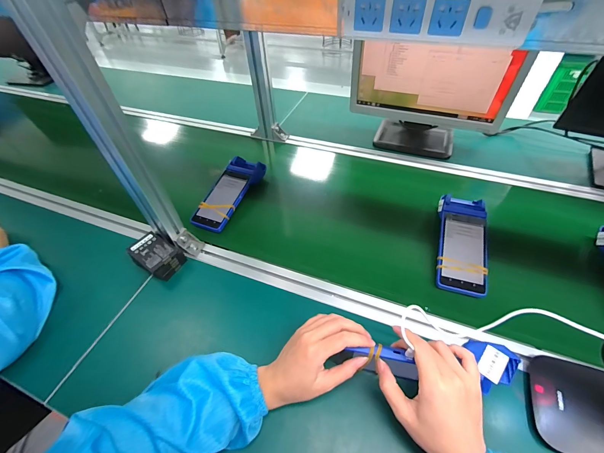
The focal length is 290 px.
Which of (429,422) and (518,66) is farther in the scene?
(518,66)

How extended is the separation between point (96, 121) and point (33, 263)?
36.6cm

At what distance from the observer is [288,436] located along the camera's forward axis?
0.388 m

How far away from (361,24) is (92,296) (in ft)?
2.065

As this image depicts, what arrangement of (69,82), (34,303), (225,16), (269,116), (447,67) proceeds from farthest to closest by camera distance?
(269,116), (447,67), (225,16), (34,303), (69,82)

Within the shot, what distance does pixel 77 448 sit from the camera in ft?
0.992

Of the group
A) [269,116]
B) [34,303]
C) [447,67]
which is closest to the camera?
[34,303]

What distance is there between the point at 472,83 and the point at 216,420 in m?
0.810

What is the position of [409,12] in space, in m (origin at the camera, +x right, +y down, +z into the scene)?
(0.118, -0.234, 0.317)

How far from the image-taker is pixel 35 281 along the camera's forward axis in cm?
54.2

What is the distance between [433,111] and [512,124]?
0.275m

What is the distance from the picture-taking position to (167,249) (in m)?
0.552

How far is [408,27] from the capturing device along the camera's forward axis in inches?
12.82

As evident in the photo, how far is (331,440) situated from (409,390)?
12.8 cm

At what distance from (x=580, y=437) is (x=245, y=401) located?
0.420 metres

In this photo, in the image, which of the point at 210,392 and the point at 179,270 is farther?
the point at 179,270

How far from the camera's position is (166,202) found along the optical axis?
54.6cm

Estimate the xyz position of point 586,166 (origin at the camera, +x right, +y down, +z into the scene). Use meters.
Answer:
(0.699, -0.148, 0.712)

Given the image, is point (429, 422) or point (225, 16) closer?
point (429, 422)

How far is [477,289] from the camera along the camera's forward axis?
49.8 centimetres

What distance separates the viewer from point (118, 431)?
13.21 inches

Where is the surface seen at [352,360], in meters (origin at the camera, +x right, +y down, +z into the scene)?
(0.066, 0.177, 0.381)

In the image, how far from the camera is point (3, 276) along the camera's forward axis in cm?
52.1
